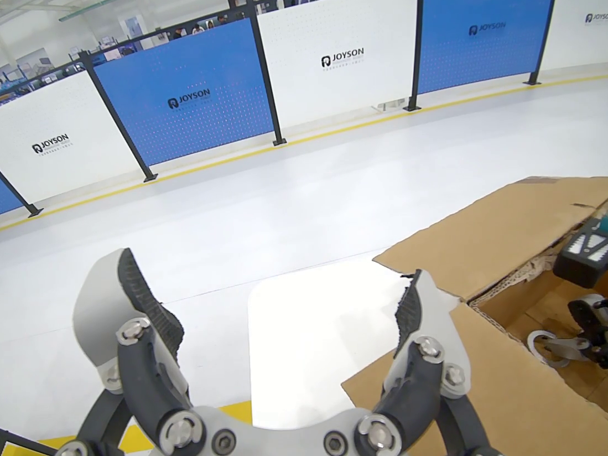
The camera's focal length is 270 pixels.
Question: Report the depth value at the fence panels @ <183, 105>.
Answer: It's about 242.9 centimetres away.

